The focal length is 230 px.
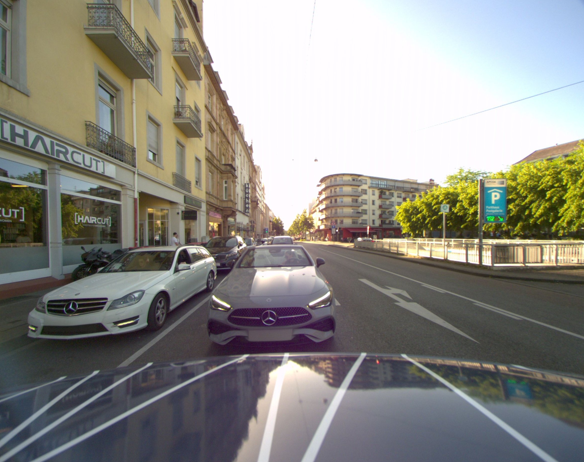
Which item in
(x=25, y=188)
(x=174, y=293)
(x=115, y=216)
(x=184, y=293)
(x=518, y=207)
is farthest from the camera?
(x=518, y=207)

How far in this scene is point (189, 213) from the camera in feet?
47.8

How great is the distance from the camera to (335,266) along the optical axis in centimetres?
1235

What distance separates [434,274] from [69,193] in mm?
14003

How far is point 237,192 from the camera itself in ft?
104

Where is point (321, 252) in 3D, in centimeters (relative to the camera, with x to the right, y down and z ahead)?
(287, 214, 2230)

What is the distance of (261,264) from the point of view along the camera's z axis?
17.8 ft

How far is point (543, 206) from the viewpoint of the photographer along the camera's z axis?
17.6 meters

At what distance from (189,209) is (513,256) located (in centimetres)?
1812

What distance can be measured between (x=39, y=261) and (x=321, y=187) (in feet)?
216

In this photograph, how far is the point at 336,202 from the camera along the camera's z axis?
61073 millimetres

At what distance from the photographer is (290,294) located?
3.20 m

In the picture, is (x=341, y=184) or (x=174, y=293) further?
(x=341, y=184)

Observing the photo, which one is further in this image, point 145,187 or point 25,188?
point 145,187

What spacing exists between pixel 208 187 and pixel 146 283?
16935mm

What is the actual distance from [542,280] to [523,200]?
16.4 metres

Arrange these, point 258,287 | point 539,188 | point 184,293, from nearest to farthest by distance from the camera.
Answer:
point 258,287
point 184,293
point 539,188

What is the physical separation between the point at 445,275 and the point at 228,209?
19.4 m

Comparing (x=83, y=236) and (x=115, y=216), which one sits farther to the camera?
(x=83, y=236)

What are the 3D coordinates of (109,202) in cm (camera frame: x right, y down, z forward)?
(-739, -113, 909)

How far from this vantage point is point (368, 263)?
1378cm

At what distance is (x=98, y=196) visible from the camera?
1097 centimetres

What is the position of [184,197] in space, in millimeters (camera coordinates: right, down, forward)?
(-7160, -2226, 15089)
